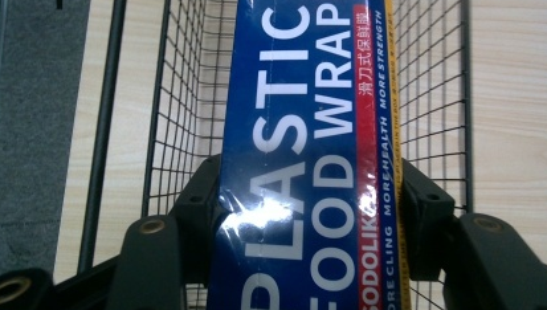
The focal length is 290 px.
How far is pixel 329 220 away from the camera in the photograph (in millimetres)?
72

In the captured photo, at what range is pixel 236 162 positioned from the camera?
0.078 m

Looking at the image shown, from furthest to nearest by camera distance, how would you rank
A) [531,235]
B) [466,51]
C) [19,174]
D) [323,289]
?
[19,174] > [531,235] > [466,51] > [323,289]

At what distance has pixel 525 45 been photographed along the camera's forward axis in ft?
0.750

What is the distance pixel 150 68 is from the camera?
21.5 cm

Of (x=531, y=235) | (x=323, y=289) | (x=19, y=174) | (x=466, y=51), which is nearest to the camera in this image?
(x=323, y=289)

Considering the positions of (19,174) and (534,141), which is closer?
(534,141)

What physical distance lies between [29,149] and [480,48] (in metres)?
1.020

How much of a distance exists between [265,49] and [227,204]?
4.6 cm

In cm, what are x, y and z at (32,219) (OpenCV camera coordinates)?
(-66.4, 17.7, 78.8)

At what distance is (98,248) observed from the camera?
0.204m

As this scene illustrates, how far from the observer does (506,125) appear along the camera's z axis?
0.727ft

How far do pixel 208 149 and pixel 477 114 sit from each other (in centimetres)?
20.8

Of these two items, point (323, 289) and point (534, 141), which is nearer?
point (323, 289)

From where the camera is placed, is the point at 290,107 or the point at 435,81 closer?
the point at 290,107

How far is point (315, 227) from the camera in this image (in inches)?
2.82

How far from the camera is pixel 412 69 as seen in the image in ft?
0.728

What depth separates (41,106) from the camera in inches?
31.71

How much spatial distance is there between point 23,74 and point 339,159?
105.7 cm

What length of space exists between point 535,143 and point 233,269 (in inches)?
10.39

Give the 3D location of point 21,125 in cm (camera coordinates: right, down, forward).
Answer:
(-70.3, -8.3, 79.9)

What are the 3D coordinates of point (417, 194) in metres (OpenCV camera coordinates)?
(0.037, 0.010, 0.074)

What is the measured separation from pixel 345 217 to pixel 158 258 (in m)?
0.044
